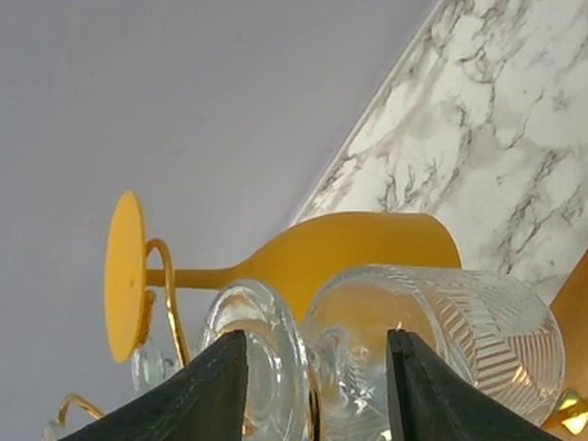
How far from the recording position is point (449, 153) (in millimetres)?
543

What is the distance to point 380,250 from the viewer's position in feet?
0.980

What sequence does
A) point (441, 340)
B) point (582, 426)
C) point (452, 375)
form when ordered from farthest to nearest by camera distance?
point (582, 426) > point (441, 340) > point (452, 375)

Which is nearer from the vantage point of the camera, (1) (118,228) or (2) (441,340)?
(2) (441,340)

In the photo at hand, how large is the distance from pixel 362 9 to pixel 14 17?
0.925ft

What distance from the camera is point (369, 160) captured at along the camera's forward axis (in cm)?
63.5

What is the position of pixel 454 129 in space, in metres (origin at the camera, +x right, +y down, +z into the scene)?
(0.145, -0.082, 0.541)

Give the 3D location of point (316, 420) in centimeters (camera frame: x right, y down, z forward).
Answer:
(0.6, 5.0, 14.8)

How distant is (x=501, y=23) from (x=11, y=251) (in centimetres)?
51.7

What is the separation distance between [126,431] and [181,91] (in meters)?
0.495

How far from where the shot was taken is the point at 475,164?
0.519m

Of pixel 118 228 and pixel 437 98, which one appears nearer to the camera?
pixel 118 228

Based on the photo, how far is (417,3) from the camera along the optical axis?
0.565m

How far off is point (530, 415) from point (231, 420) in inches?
5.02

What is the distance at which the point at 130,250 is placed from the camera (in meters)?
0.260

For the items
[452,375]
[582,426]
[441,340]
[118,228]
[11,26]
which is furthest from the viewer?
[11,26]

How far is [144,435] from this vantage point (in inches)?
3.25

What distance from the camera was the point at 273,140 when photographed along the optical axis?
2.097 ft

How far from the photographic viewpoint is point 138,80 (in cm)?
52.8

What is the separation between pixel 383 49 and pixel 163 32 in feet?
0.702

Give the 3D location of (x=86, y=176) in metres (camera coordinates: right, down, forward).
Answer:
(-0.195, -0.040, 0.589)

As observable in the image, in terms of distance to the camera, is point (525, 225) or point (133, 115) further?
point (133, 115)

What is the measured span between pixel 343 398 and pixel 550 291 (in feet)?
1.107
